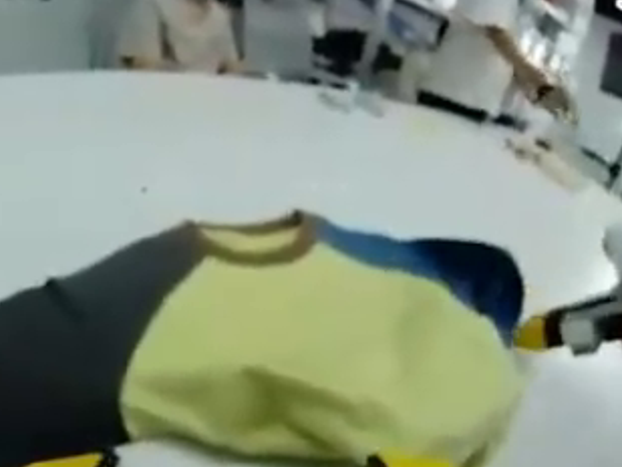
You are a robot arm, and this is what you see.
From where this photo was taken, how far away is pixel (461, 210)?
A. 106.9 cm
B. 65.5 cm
B. 65.5 cm
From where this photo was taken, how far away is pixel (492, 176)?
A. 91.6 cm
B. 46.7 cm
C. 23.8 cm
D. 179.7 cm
A. 91.6 cm
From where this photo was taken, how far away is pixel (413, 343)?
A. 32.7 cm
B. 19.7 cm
A. 32.7 cm
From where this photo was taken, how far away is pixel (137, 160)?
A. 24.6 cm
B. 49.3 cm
B. 49.3 cm
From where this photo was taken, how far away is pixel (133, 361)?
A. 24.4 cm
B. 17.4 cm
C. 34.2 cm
A. 24.4 cm
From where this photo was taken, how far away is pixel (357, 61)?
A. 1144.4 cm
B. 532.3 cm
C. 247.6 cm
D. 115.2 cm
C. 247.6 cm
